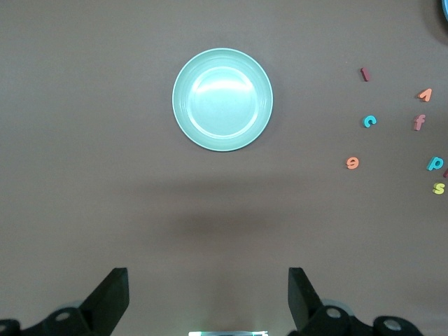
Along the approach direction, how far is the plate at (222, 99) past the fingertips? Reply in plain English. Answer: Estimated 39.8 centimeters.
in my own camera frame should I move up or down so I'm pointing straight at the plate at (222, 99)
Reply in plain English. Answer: The answer is up.
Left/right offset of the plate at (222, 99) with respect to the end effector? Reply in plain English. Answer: Should be 0.3 centimeters right.
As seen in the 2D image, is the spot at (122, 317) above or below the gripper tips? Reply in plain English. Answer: The spot at (122, 317) appears below the gripper tips in the 2D image.
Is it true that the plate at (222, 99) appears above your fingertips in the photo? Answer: Yes.
